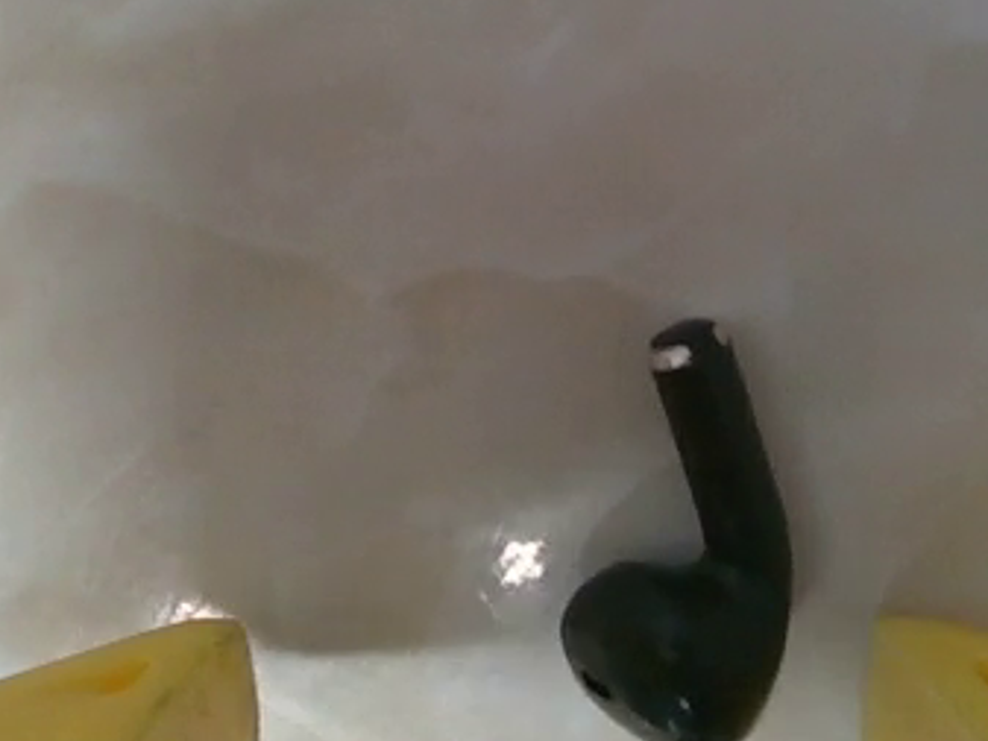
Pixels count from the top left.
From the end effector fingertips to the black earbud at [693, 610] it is 1.5 centimeters.
